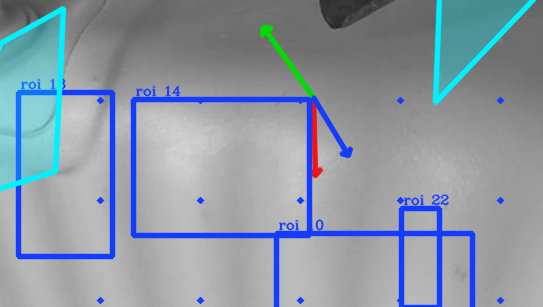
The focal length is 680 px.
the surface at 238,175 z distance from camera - 17.2 centimetres.
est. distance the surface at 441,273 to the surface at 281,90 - 5.5 centimetres.
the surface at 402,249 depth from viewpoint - 16.8 centimetres.
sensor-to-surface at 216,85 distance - 17.3 centimetres.
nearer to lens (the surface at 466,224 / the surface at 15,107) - The surface at 466,224.
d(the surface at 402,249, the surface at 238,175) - 4.1 centimetres.
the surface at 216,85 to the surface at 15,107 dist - 6.0 centimetres.
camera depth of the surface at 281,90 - 16.8 centimetres.
